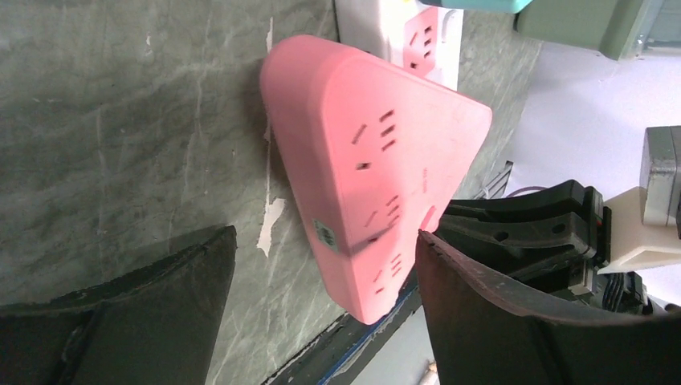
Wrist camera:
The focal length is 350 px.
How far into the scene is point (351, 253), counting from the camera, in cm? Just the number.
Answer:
14.3
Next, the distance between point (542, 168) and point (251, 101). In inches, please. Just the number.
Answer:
27.5
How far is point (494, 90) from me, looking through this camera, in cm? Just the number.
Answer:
42.2
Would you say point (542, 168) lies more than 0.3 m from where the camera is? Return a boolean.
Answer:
true
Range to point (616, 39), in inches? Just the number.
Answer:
12.9
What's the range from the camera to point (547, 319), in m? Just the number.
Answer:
0.055
